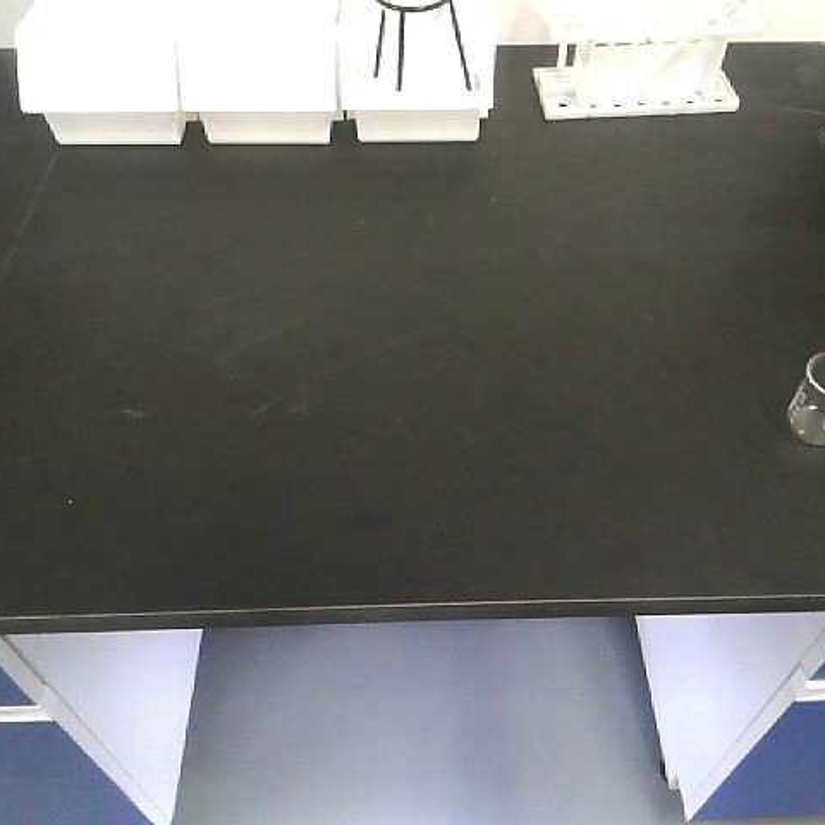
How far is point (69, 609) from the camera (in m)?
0.565
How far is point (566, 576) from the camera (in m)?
0.576
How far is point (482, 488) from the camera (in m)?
0.624
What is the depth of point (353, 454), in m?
0.644
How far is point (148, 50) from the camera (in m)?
0.997
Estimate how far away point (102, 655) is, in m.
0.861
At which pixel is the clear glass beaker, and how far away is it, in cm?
(822, 409), 66.0 cm
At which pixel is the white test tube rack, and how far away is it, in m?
(616, 57), 0.931 m
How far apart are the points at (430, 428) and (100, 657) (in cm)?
45.7
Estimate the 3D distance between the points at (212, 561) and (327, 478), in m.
0.102
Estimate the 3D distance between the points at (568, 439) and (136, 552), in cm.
32.6
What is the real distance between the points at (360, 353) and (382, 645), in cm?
78.1
